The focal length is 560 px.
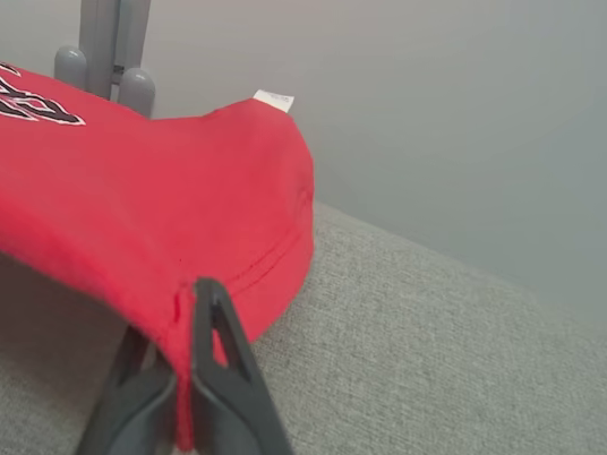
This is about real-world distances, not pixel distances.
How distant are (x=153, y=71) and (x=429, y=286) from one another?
1.315ft

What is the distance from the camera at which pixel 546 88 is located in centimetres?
49.1

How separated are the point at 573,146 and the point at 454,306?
29.3 centimetres

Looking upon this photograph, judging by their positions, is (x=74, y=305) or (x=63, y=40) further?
(x=63, y=40)

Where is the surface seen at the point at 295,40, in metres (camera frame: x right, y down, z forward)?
(-0.010, -0.167, 0.514)

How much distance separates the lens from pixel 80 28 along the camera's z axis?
54.4 centimetres

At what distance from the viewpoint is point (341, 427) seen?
200 millimetres

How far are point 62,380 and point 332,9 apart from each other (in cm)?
41.1

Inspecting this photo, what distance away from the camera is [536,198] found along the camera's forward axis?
0.55 metres

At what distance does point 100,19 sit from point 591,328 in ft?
1.60

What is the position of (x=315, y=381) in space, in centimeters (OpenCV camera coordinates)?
(0.4, 5.7, 21.0)

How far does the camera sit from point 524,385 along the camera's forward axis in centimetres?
25.5

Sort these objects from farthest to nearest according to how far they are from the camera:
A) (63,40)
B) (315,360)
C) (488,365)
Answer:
(63,40) > (488,365) > (315,360)

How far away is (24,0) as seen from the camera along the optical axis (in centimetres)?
53.5

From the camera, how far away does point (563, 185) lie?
53.3 centimetres

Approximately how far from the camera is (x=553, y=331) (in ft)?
0.97

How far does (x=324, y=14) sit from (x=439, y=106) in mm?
127

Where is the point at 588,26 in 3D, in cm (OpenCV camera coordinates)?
(20.2, -14.6, 46.0)

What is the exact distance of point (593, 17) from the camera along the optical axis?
456mm

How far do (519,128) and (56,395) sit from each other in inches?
17.78

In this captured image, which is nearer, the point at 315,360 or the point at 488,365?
the point at 315,360

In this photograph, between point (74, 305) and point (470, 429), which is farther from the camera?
point (470, 429)

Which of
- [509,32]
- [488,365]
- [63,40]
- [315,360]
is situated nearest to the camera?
[315,360]
